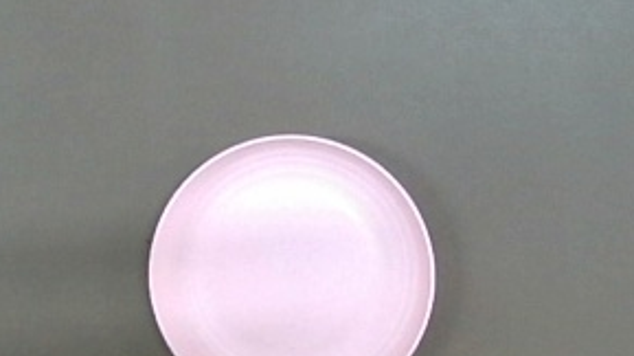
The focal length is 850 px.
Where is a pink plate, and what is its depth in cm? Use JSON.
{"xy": [290, 249], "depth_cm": 59.7}
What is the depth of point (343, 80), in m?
0.590
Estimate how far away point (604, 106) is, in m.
0.586
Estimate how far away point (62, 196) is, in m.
0.603
